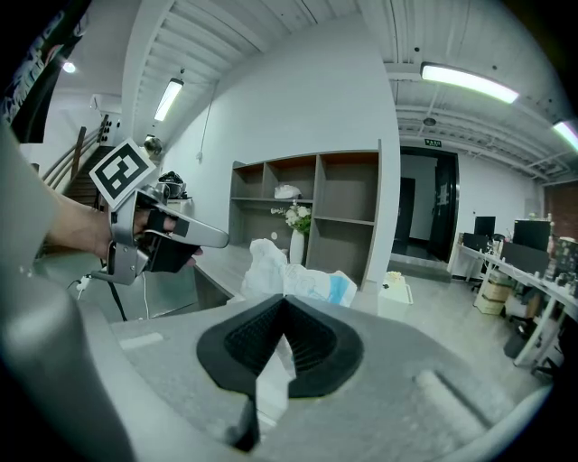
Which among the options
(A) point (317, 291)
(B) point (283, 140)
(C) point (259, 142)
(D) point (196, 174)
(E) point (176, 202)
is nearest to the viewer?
(A) point (317, 291)

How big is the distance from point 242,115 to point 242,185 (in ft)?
2.218

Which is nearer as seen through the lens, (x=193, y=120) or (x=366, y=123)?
(x=366, y=123)

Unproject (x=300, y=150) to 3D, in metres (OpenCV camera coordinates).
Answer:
(0.078, -0.444, 0.703)

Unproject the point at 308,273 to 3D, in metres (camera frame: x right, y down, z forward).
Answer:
(0.020, 0.041, 0.121)

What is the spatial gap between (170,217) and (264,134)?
3.142 feet

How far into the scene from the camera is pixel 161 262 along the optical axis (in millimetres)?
150

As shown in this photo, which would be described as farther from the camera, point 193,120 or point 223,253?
point 193,120

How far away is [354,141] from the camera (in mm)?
546

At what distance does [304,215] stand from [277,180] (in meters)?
0.338

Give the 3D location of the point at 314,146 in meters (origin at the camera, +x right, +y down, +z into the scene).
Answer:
(0.151, -0.440, 0.656)

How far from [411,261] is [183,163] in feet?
15.953

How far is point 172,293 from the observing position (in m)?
0.743

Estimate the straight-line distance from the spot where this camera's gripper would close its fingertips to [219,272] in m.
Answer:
0.531

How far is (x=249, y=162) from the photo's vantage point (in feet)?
3.058

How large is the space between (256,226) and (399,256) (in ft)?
10.636

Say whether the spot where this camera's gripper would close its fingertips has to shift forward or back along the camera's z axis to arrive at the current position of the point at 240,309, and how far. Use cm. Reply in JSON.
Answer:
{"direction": "back", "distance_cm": 2.9}

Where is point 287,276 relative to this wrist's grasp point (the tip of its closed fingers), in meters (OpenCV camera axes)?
(0.008, -0.011, 0.011)

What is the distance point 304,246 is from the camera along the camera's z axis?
708 mm

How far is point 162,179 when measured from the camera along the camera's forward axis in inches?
50.97

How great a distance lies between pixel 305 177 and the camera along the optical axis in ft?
2.301

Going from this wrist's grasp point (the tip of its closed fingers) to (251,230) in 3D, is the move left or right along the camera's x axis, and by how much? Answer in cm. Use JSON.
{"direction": "left", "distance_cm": 24.6}

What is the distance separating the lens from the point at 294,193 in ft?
2.157

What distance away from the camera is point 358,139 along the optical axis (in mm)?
537

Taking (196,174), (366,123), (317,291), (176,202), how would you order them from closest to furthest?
(317,291) → (366,123) → (176,202) → (196,174)

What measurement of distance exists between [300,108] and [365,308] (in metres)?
1.052

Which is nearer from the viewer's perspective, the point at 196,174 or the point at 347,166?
the point at 347,166
